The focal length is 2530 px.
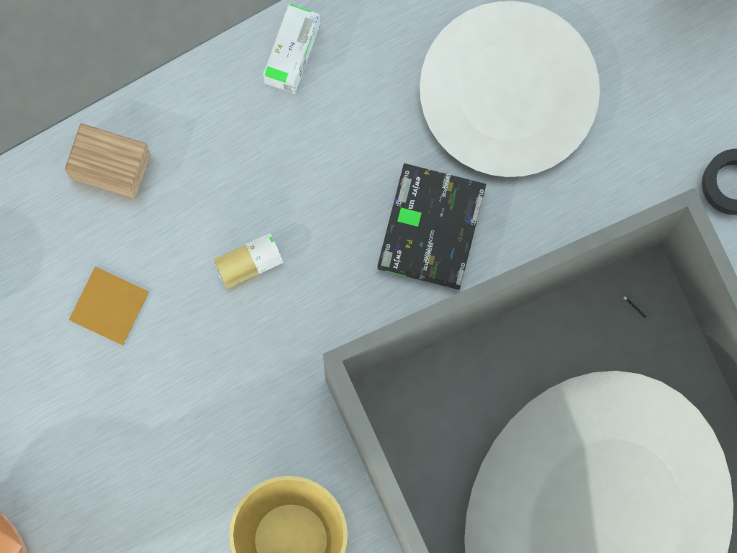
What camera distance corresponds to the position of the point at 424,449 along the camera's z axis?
1.997 metres

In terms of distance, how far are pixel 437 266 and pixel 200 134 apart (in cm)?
22.2

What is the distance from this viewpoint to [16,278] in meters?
2.019

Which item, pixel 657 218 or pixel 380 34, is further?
pixel 380 34

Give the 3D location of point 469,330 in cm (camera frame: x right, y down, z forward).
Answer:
(8.1, 4.3, 201.2)

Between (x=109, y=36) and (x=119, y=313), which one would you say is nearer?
(x=119, y=313)

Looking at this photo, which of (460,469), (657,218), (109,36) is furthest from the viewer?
(109,36)

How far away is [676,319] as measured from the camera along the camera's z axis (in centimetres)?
201.4

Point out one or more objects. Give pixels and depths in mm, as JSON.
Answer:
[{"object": "battery", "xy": [247, 261], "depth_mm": 1996}, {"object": "block", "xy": [107, 160], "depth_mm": 1992}]

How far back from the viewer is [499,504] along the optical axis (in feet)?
6.432

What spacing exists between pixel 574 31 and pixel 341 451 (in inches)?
15.23

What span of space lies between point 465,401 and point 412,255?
12.3 centimetres

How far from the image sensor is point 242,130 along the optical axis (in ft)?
6.687

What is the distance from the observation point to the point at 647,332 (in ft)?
6.602

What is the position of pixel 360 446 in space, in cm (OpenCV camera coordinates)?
(-0.6, 12.8, 190.3)

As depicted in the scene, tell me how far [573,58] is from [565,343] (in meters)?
0.231

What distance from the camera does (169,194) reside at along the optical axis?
203.0 centimetres

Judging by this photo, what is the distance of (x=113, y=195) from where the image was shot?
2029 millimetres
